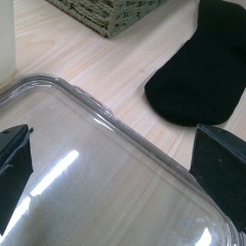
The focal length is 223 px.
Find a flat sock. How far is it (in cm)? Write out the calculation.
Location: (211, 72)
Opposite edges: (181, 48), (244, 89)
Size in pixels = sqrt((244 - 181)^2 + (89 - 48)^2) = 75 px
Physical size ≈ 7.7 cm
Depth = focal length * physical size / size in pixels = 223 * 7.7 / 75 = 22.9 cm
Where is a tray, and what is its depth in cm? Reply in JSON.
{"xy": [114, 118], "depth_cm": 18.1}
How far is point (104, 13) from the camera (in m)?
0.225
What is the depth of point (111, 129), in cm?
17.6
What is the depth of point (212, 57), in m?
0.246
